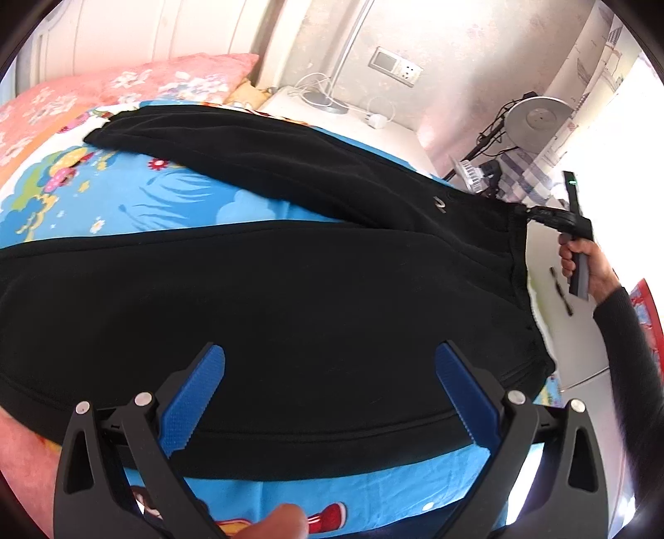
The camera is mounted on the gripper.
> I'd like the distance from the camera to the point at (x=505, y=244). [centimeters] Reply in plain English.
The point at (x=505, y=244) has a depth from the camera of 42.1 centimetres.
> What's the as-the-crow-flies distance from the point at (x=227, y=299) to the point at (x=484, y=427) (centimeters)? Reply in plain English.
The point at (x=227, y=299) and the point at (x=484, y=427) are 19.3 centimetres apart.
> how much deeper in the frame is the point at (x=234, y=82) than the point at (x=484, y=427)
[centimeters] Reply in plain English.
The depth of the point at (x=234, y=82) exceeds that of the point at (x=484, y=427) by 44.2 centimetres.
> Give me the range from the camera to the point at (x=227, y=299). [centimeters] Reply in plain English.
Looking through the camera, the point at (x=227, y=299) is about 19.7 centimetres away.
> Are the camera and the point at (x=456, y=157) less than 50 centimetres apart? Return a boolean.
false
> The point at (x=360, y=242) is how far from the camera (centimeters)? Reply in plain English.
Seen from the camera, the point at (x=360, y=242) lies at a depth of 26.3 centimetres.
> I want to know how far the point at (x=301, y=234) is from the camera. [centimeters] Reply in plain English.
From the look of it, the point at (x=301, y=234) is 25.1 centimetres from the camera.
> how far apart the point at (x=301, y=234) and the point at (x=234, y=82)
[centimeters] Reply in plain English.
The point at (x=234, y=82) lies at a distance from the point at (x=301, y=234) of about 57.5 centimetres.
